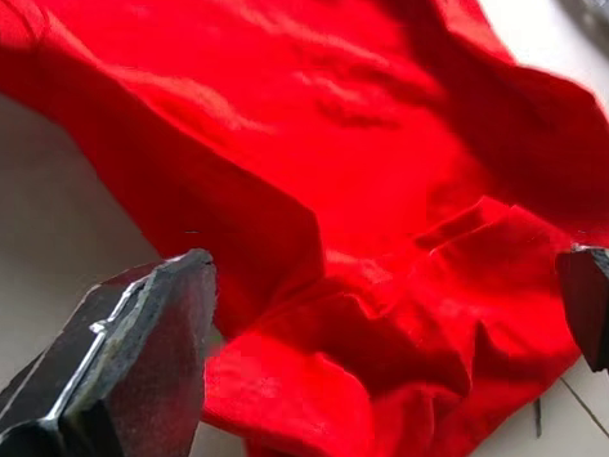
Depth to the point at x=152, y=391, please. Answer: Around 7.0 centimetres.
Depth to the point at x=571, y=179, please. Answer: Around 22.7 centimetres.
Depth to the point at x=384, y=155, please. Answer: Around 21.9 centimetres.
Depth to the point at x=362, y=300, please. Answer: Around 15.9 centimetres.
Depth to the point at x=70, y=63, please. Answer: Around 14.1 centimetres.
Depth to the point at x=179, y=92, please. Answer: Around 17.6 centimetres.
